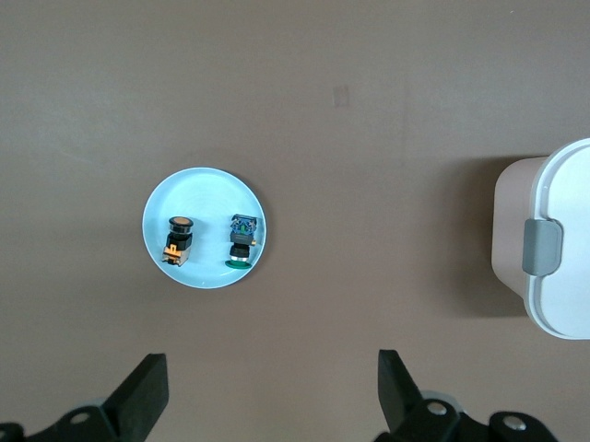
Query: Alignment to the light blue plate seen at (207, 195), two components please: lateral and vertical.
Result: 13 cm to the left, 7 cm up.
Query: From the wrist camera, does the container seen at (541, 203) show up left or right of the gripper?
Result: Right.
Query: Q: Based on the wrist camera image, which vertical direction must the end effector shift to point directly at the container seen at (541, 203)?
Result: Up.
